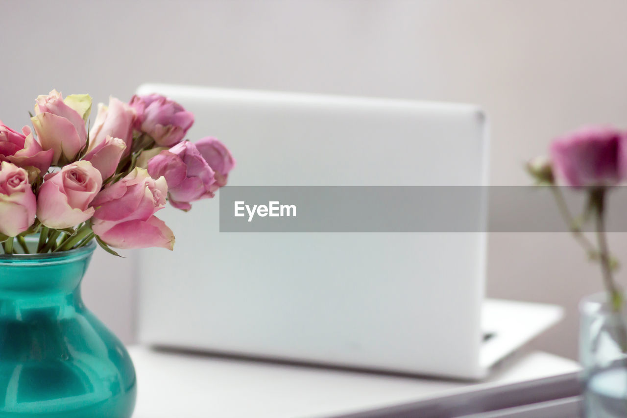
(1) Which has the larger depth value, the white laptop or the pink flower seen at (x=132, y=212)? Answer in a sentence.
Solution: The more distant is the white laptop.
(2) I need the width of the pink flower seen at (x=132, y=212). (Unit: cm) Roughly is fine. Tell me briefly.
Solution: Something like 5 centimetres.
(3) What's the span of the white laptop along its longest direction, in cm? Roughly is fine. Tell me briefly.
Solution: Somewhere around 37 centimetres.
